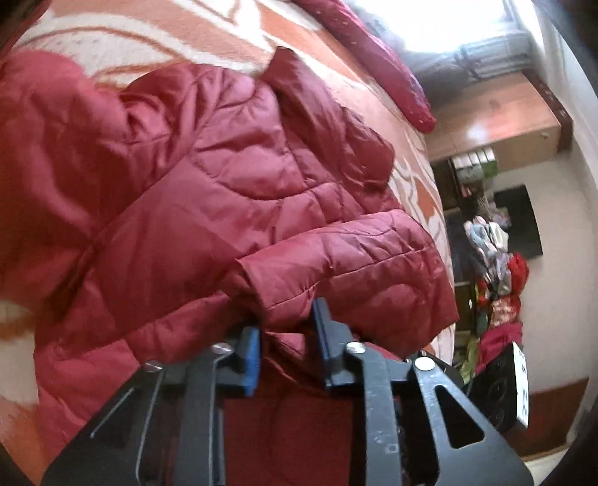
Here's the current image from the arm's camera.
z offset the spot at pixel [421, 214] from the spot at pixel [366, 367]: 20.6 in
farther item, the spot at pixel [104, 137] vs the spot at pixel [218, 338]: The spot at pixel [218, 338]
camera range to the spot at pixel [199, 289]: 4.4 in
the spot at pixel [155, 194] depth from viewpoint: 3.9 in
the spot at pixel [278, 292] range from camera: 4.1 in
